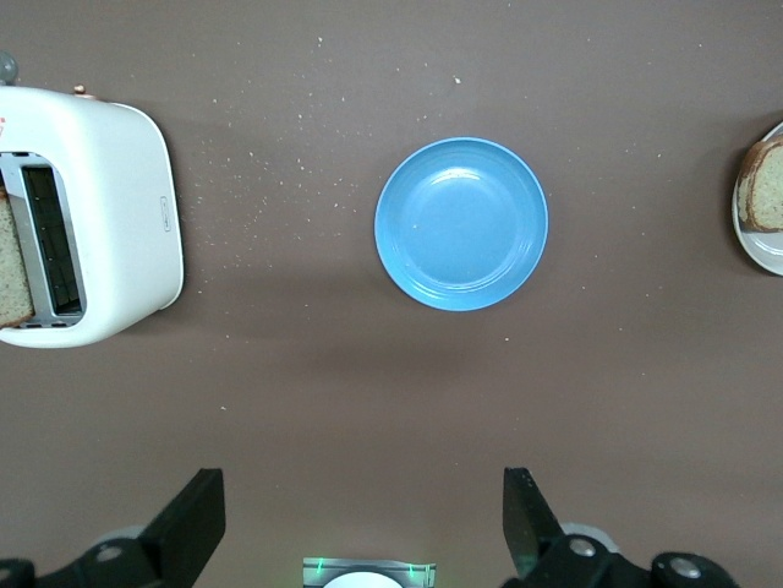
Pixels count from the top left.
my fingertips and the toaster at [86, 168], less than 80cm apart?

Yes

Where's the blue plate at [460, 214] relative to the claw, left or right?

right

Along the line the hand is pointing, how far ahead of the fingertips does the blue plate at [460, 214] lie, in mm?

403

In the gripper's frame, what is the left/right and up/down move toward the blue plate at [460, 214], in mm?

right 85 and up 126

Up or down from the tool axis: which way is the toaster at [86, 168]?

up

